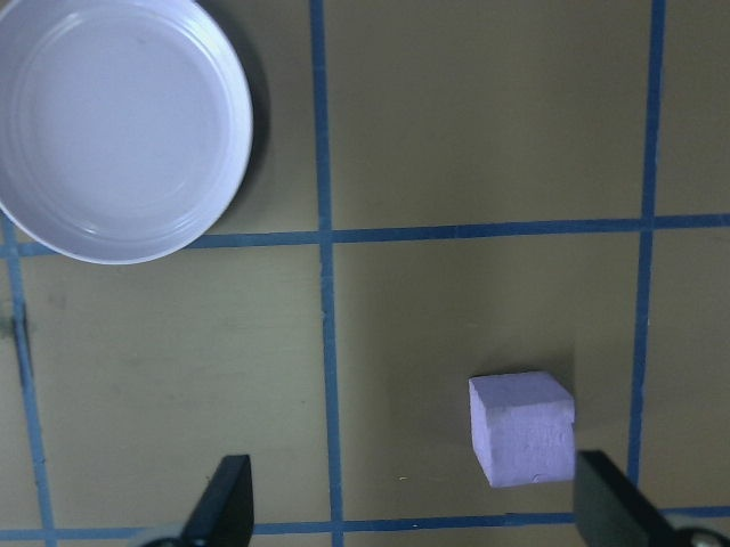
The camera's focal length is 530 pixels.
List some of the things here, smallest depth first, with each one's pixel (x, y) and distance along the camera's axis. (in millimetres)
pink cube: [521, 424], 356 mm
white plate: [126, 125], 384 mm

